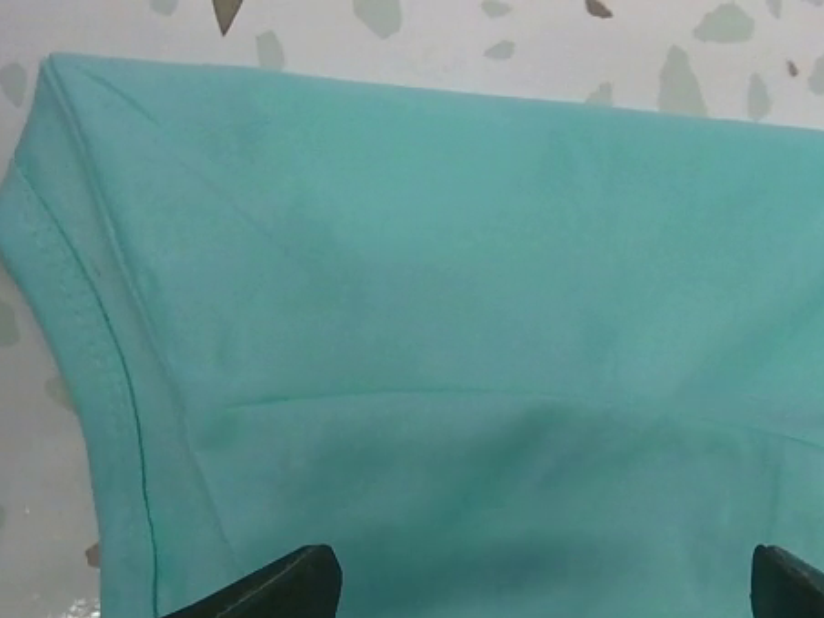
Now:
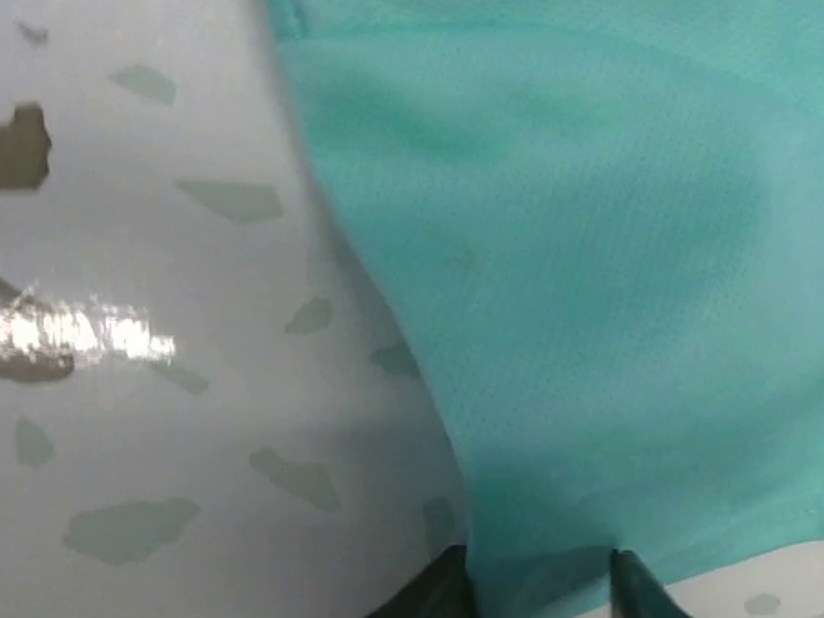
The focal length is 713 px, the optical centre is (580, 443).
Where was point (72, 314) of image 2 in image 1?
out of view
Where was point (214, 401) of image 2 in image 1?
out of view
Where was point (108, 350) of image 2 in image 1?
out of view
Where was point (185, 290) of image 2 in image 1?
out of view
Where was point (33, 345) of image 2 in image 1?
out of view
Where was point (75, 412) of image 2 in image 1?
out of view
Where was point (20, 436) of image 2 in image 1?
out of view
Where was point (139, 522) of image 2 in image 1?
out of view
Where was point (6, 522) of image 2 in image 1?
out of view
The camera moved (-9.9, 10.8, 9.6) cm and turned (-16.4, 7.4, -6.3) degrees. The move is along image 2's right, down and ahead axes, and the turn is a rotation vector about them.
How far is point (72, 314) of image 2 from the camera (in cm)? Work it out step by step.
Match in image 1: out of view, so can't triangulate
Estimated depth: about 10.9 cm
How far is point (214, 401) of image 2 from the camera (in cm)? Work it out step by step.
Match in image 1: out of view, so can't triangulate
Estimated depth: about 12.1 cm
